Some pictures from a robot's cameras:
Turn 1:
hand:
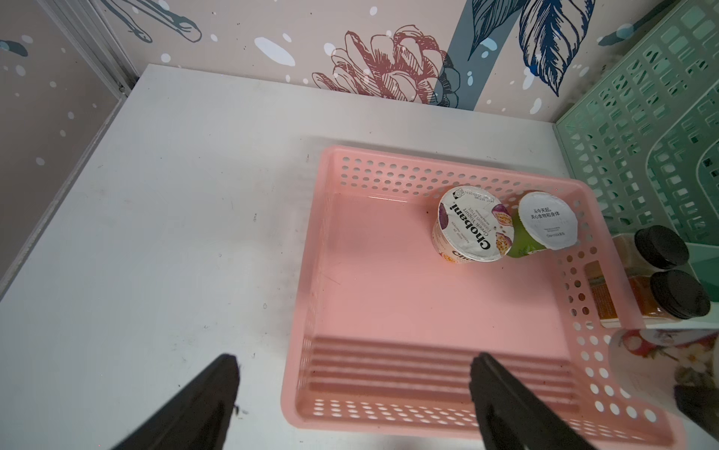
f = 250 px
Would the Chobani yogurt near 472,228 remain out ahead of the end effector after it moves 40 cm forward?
no
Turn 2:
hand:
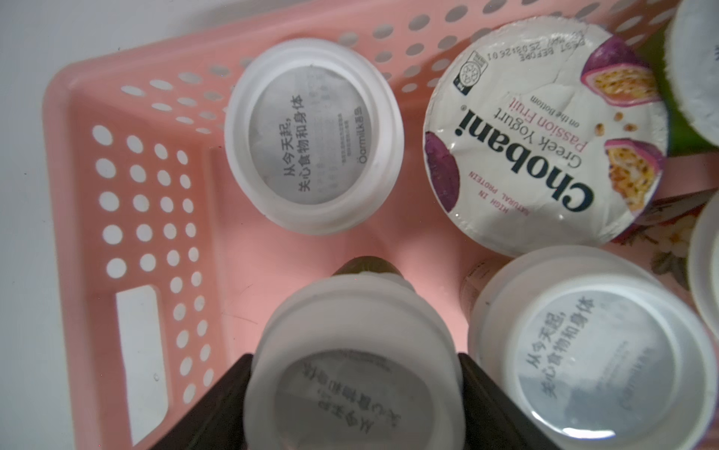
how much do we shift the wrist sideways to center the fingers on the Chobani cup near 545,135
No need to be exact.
Estimate: 8 cm right.
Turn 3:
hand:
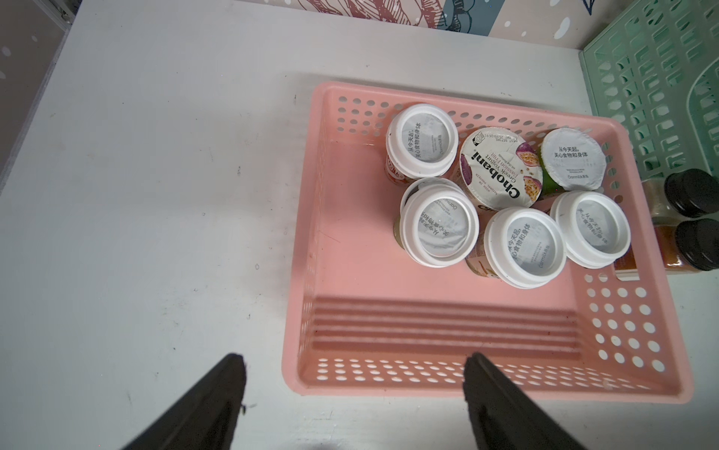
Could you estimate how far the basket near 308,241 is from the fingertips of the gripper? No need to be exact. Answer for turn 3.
It measures 12 cm.
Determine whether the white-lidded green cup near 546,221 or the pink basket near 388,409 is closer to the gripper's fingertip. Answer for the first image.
the pink basket
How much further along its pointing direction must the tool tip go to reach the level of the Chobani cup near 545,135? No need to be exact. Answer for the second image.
Roughly 5 cm ahead of the tips.
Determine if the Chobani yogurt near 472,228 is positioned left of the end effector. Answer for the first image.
no
